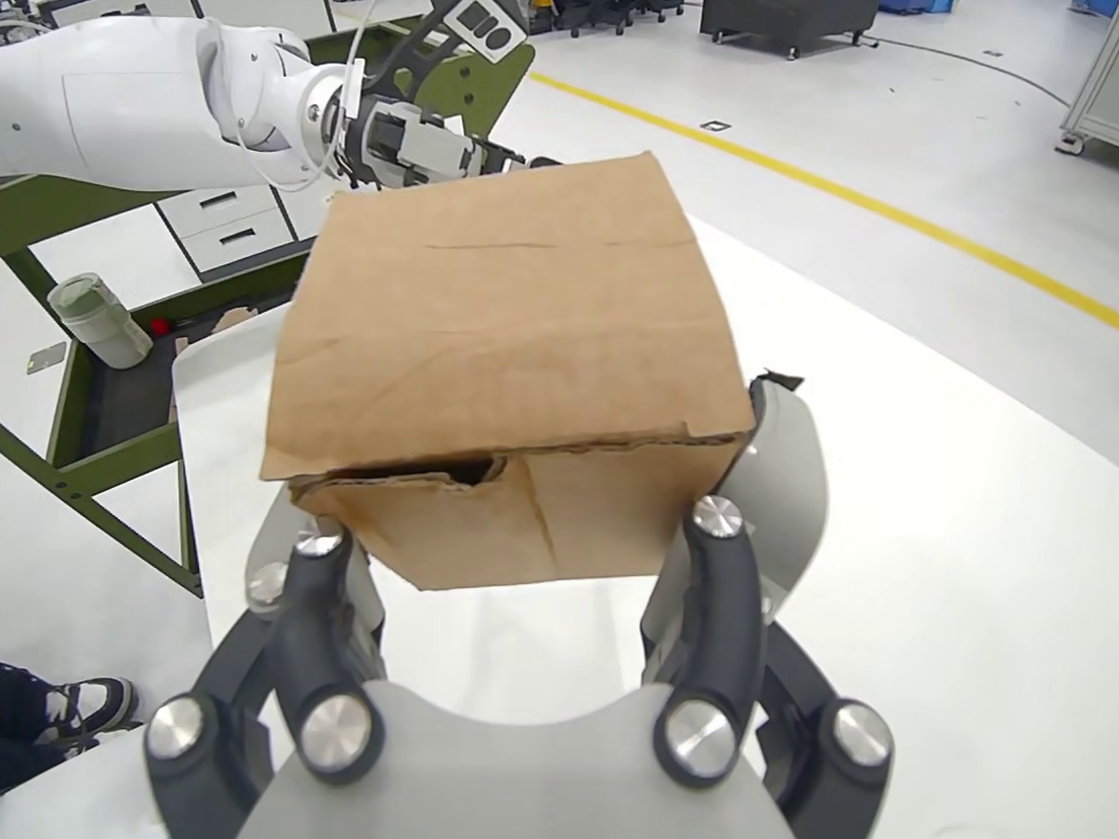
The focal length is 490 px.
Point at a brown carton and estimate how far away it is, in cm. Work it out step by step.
Location: (508, 387)
Opposite edges: (269, 413), (735, 353)
Apparent size = √((735 - 269)² + (413 - 353)²) = 470 px
Actual size ≈ 8.2 cm
Depth = focal length × actual size / apparent size = 490 × 8.2 / 470 = 8.5 cm
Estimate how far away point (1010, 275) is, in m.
1.439
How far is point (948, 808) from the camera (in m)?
0.221
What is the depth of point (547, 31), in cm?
397.2
